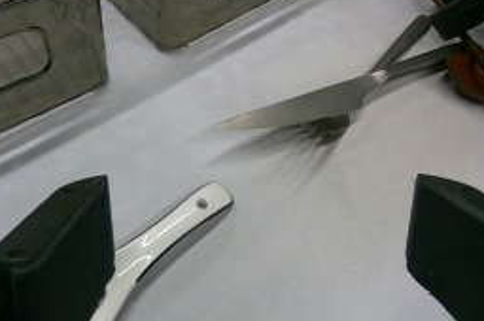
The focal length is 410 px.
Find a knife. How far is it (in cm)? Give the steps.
Location: (335, 99)
Opposite edges: (339, 83), (349, 112)
Size in pixels = √((349 − 339)² + (112 − 83)²) = 31 px
Actual size ≈ 2.0 cm
Distance = focal length × actual size / size in pixels = 410 × 2.0 / 31 = 26.5 cm
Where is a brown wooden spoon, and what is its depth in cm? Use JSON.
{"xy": [466, 72], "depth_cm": 28.3}
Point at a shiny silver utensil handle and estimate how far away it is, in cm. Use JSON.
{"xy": [418, 25], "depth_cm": 31.9}
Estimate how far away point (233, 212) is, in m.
0.224
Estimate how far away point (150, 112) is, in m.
0.248
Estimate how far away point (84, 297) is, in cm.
8.3
